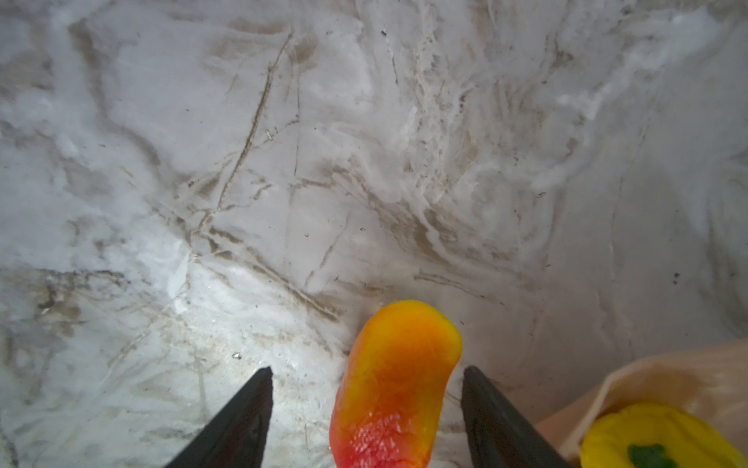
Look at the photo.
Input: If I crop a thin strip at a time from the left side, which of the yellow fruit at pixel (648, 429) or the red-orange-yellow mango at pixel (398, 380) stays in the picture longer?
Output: The yellow fruit.
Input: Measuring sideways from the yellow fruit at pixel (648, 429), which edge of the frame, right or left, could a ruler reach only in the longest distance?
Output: Left.
